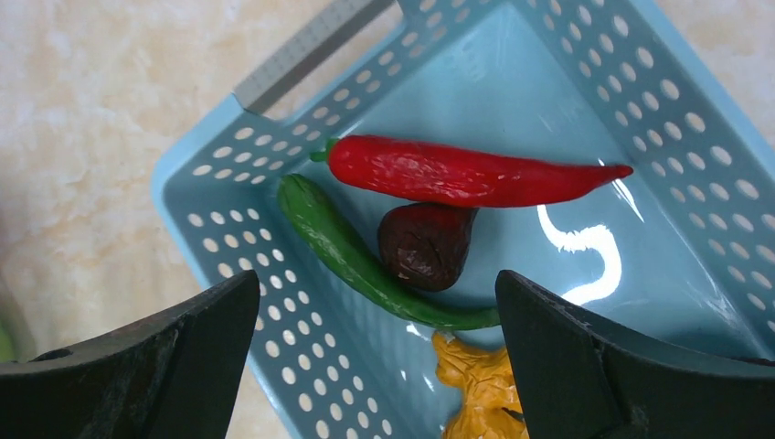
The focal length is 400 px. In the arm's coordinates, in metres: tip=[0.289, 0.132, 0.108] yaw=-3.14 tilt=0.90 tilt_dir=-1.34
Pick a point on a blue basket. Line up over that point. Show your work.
Blue basket: pixel (557, 80)
Going straight down, the gripper lands at: (404, 263)
Gap right in the image ≈ 0.076 m
Gap up in the image ≈ 0.098 m
Image right, in the arm's axes = (cos(yaw), sin(yaw)) = (cos(-3.14), sin(-3.14)) = (-1.000, -0.002)
Image up, in the arm's axes = (-sin(yaw), cos(yaw)) = (0.002, -1.000)
Move = gap right × image right + gap up × image up = 0.076 × (-1.000, -0.002) + 0.098 × (0.002, -1.000) = (-0.076, -0.098) m
Target = tip + move = (0.289, 0.132) + (-0.076, -0.098) = (0.213, 0.034) m
Distance to move = √((-0.076)² + (-0.098)²) = 0.124 m
Lined up already (within 0.02 m)? 0.124 ≥ 0.02, so no
